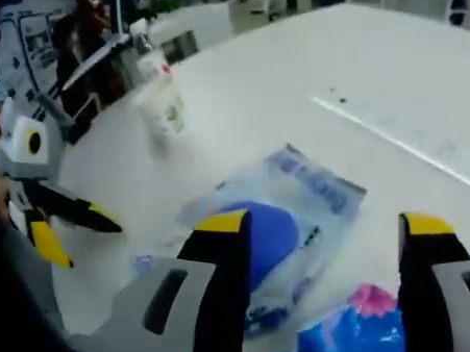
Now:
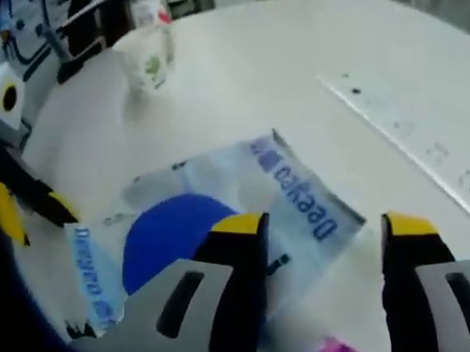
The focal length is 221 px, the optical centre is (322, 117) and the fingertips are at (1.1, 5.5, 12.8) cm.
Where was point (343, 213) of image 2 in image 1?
[349, 189]
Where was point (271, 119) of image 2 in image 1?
[281, 136]
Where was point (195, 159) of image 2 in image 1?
[231, 178]
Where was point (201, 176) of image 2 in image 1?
[239, 188]
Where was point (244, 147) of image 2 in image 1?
[267, 161]
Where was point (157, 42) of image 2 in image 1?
[172, 93]
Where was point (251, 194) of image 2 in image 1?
[281, 192]
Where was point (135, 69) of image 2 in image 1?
[157, 119]
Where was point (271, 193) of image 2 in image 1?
[295, 187]
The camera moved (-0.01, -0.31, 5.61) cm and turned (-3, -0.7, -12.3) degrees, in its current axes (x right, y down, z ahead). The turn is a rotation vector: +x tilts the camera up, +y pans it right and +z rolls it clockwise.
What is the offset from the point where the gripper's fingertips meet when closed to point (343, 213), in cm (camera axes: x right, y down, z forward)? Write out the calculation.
Same point in image 1: (349, 189)
Lens distortion: too large to triangulate
Depth ~ 12.3 cm
Right of the camera ~ 1.2 cm
Down from the camera ~ 5.8 cm
From the fingertips = (right, down, depth) - fingertips = (1.2, 5.8, 12.3) - (1.1, 5.5, 12.8) = (0.1, 0.3, -0.5) cm
Between the fingers? yes
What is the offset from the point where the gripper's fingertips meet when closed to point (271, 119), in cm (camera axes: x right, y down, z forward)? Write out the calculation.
Same point in image 1: (281, 136)
Lens distortion: small
Without the rotation = (281, 136) rotated by (3, 0.7, 12.3) degrees = (282, 116)
Shift in x = 282 - 271 = 11 px
Pixels from centre = 282 - 322 = -40 px
Depth = (focal length * move right - pixels from centre * move ahead) / shift = (221 * (-0.01) - (-40) * 5.61) / 11 = (-2.21 - (-224.4)) / 11 = 222.19 / 11 = 20.2 cm
Right of the camera = (x - centre x) * depth / focal length = (271 - 322) * 20.2 / 221 = -4.7 cm
Down from the camera = (y - centre y) * depth / focal length = (119 - 117) * 20.2 / 221 = 0.2 cm
From the fingertips = (right, down, depth) - fingertips = (-4.7, 0.2, 20.2) - (1.1, 5.5, 12.8) = (-5.8, -5.3, 7.4) cm
Between the fingers? no
